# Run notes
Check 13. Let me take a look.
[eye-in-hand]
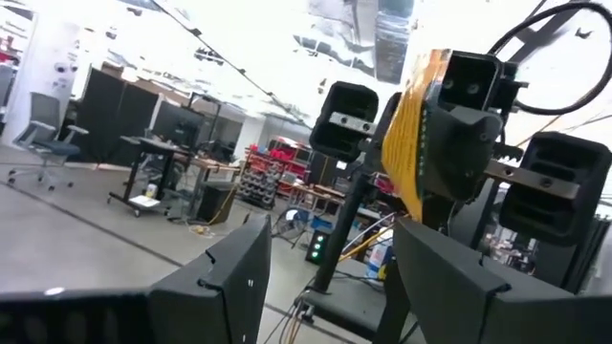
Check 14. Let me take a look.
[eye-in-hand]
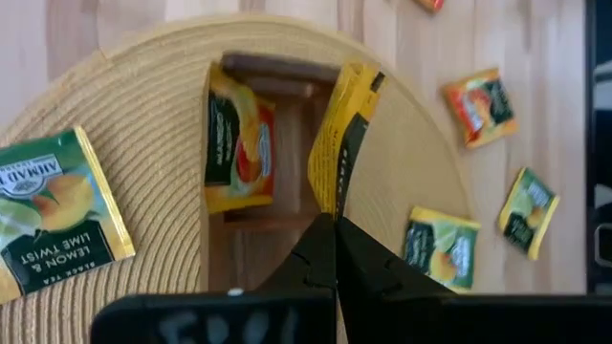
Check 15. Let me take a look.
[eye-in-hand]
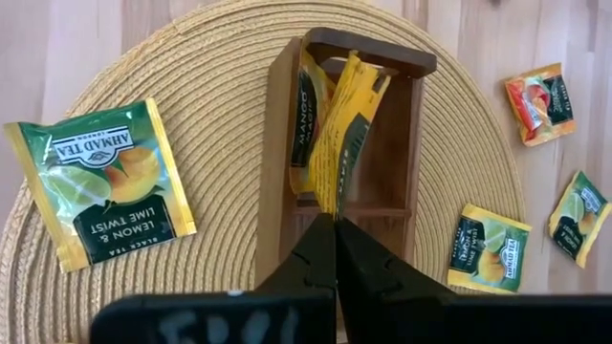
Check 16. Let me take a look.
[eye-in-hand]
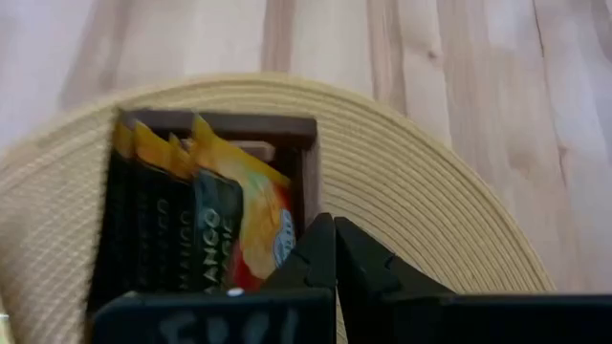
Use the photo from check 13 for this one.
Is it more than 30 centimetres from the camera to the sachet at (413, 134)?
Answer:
no
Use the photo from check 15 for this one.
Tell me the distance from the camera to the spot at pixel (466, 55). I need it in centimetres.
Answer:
approximately 25 centimetres
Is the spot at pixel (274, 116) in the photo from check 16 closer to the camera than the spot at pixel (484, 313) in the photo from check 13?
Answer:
no
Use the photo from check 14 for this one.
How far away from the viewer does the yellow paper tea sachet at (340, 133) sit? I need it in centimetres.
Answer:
approximately 10 centimetres
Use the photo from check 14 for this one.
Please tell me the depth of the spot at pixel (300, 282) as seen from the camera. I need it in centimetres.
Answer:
approximately 6 centimetres
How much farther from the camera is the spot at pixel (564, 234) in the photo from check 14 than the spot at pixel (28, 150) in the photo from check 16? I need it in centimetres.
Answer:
19 centimetres
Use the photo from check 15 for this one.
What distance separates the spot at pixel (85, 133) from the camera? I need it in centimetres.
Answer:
approximately 15 centimetres
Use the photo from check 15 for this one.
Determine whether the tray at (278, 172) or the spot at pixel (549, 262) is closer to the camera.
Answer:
the tray at (278, 172)
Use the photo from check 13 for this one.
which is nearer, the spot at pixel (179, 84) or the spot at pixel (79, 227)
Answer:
the spot at pixel (79, 227)
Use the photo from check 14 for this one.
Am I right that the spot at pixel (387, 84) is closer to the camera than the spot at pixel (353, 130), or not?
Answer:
no
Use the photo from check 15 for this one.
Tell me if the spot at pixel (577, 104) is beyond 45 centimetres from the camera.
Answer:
no
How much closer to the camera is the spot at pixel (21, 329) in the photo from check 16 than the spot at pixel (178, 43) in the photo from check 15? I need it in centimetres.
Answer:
4 centimetres
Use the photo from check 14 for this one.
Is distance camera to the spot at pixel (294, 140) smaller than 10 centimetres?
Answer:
no
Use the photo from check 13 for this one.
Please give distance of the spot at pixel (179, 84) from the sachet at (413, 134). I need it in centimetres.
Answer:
approximately 602 centimetres
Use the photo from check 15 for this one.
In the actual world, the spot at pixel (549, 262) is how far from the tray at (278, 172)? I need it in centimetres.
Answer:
approximately 29 centimetres
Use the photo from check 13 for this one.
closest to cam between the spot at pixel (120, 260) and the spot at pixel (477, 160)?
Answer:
the spot at pixel (477, 160)
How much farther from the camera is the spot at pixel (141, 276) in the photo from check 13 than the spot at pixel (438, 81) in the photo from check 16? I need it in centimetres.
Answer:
243 centimetres
